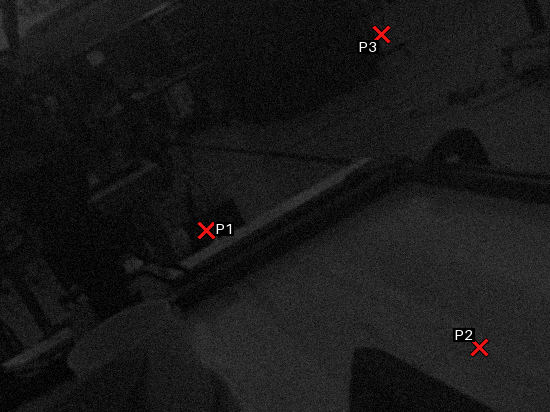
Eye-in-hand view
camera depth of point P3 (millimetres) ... 5288
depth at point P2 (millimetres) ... 455
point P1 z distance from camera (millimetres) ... 2718
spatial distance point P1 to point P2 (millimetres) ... 2300
